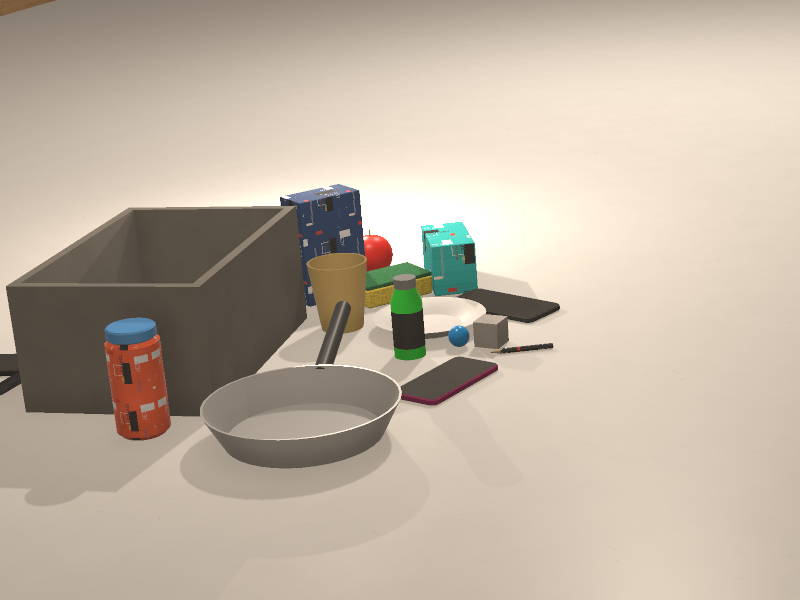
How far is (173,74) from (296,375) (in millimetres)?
2752

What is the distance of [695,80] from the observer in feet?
12.620

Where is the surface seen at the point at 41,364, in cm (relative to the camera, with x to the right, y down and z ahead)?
(-45.4, 8.2, 199.3)

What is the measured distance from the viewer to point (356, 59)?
4.568 metres

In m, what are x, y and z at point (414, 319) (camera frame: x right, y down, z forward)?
(0.019, 0.026, 2.081)

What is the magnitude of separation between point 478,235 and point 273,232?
58.6 cm

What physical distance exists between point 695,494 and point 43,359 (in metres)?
0.846

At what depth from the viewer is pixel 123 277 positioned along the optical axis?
227.1 cm

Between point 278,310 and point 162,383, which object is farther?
point 278,310

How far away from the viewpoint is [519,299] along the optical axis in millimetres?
2282

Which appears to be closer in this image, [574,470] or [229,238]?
[574,470]

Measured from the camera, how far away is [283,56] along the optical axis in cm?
473.1

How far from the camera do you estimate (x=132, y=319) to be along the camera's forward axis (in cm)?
190.4

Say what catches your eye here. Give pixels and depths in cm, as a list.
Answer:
- box [449, 258]: 233.8 cm
- pan [304, 409]: 194.4 cm

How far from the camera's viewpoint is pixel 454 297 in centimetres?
227.9

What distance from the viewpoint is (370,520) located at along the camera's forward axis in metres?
1.640

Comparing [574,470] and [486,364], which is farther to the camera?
[486,364]

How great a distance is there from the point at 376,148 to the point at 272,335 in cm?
128.8
